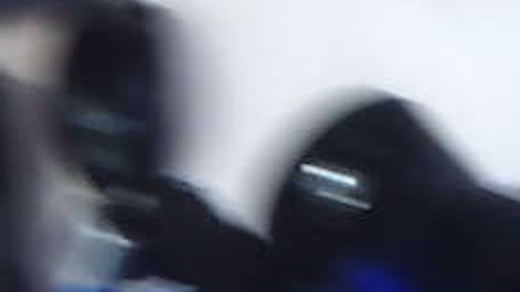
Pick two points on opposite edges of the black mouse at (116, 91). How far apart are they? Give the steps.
Actual span ~ 5.1 cm
Endpoints: (60, 91), (169, 91)
Apparent span = 169 - 60 = 109 px
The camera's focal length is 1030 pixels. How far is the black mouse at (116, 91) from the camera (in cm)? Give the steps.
Depth = focal length * actual span / apparent span = 1030 * 5.1 / 109 = 48.2 cm
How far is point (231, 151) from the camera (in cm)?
50.8
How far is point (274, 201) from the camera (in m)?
0.284
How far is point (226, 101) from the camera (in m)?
0.519
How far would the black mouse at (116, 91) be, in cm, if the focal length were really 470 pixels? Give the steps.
Depth = focal length * actual span / apparent span = 470 * 5.1 / 109 = 22.0 cm
